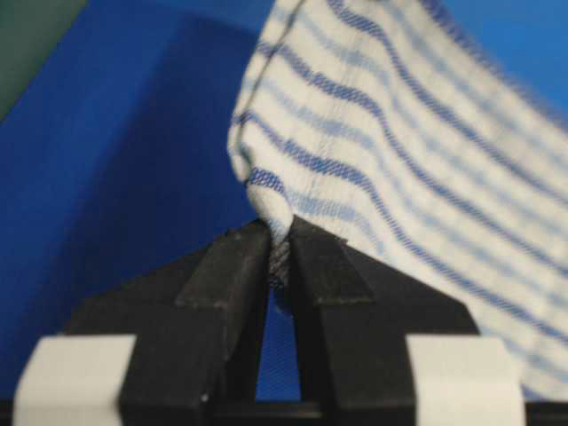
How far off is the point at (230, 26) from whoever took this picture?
288 millimeters

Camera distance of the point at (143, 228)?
249 millimeters

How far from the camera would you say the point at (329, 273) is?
108 millimeters

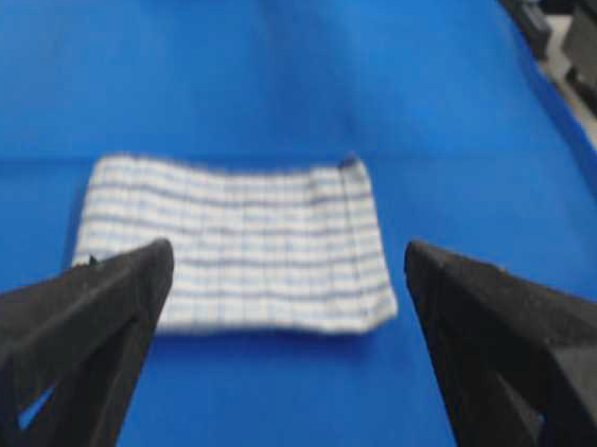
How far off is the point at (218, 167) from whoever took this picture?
473 millimeters

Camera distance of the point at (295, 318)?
374 millimeters

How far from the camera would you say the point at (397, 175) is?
483 millimeters

